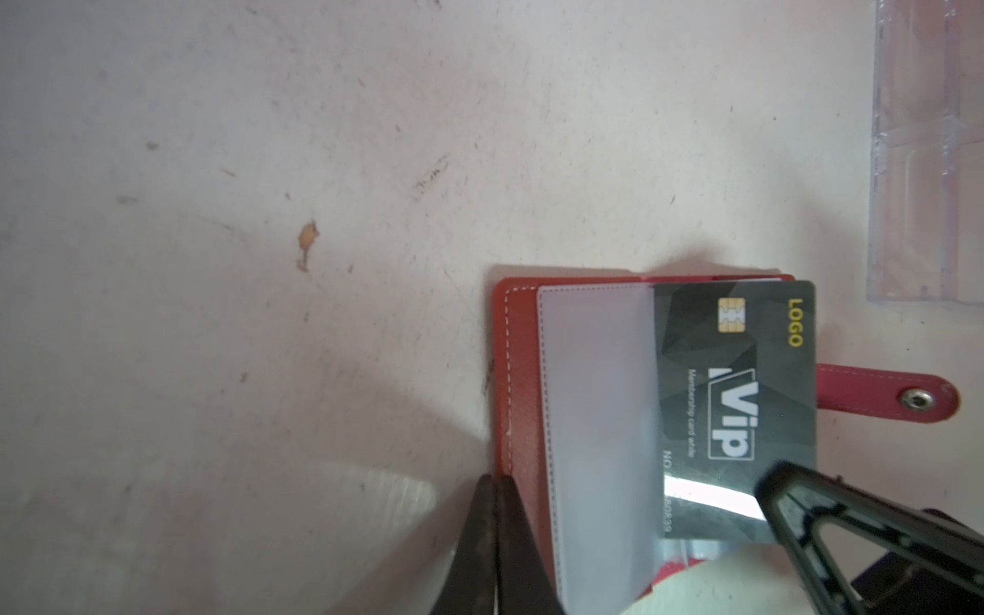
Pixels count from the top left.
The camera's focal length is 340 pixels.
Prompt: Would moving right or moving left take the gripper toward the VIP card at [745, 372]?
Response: right

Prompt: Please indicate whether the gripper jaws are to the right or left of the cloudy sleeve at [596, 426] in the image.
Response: left

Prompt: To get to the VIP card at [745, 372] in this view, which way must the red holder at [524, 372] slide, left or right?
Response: right

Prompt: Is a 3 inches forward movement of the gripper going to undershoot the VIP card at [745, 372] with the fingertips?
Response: no

